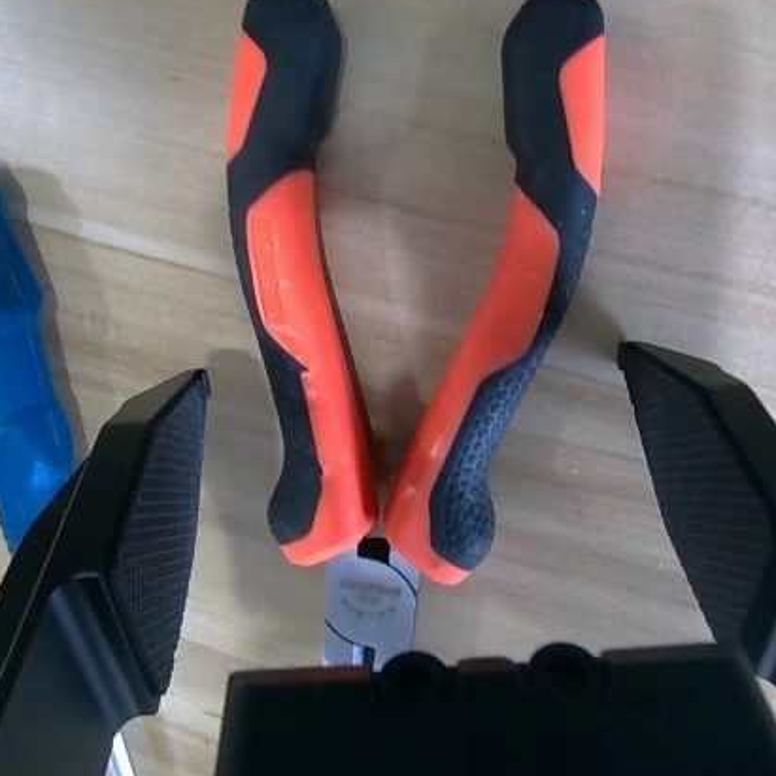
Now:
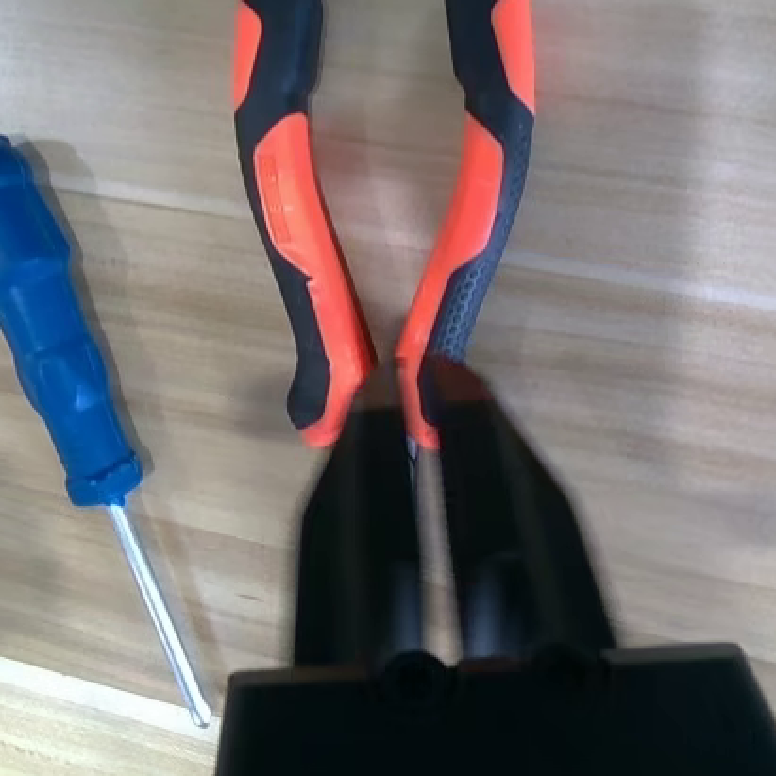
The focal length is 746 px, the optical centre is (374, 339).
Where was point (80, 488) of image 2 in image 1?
hidden
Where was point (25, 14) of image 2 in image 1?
[15, 19]
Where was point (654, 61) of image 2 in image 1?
[763, 148]
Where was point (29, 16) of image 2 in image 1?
[19, 22]
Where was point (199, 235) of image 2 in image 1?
[196, 296]
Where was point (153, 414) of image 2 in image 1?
hidden
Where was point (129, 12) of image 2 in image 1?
[137, 29]
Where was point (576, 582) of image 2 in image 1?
on the gripper
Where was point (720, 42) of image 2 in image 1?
out of view
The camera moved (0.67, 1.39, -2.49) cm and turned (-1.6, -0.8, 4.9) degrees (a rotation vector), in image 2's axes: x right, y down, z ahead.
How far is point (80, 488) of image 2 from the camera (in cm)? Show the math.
Match in image 1: hidden, so can't triangulate
Depth ≈ 16.9 cm
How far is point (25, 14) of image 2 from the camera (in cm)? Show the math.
Match in image 1: (15, 19)
Lens distortion: small
With the camera's turn undone = (15, 19) rotated by (1.6, 0.8, -4.9) degrees = (-3, 28)
Shift in x = -3 − 25 = -28 px
Pixels from centre = -3 − 374 = -377 px
Depth = (focal length × move right − pixels from centre × move ahead) / shift = (746 × 0.67 − (-377) × (-2.49)) / (-28) = (499.82 − 938.73) / (-28) = -438.91 / (-28) = 15.7 cm
